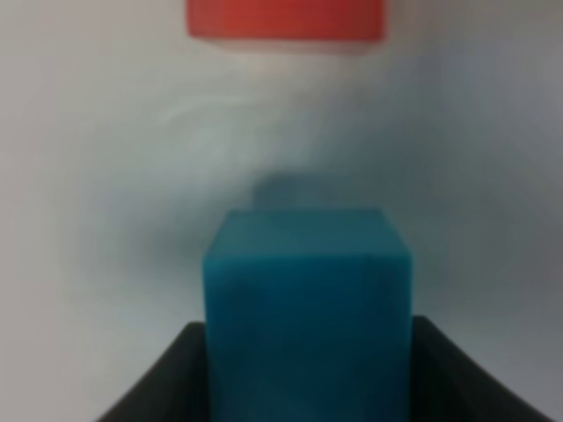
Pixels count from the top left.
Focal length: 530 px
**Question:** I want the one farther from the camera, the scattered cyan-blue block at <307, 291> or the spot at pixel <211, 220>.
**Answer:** The spot at pixel <211, 220>

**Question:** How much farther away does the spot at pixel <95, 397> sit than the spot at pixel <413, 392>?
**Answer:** Around 2.5 inches

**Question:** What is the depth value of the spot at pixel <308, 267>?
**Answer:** Around 3.9 inches

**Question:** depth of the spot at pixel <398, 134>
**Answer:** Around 5.9 inches

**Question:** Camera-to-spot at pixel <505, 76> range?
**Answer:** Around 5.7 inches

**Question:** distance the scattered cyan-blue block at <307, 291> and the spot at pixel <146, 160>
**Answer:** Around 3.1 inches

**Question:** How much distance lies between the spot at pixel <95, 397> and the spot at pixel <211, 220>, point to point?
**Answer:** Around 2.8 inches

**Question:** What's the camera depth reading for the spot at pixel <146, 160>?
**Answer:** Around 6.2 inches

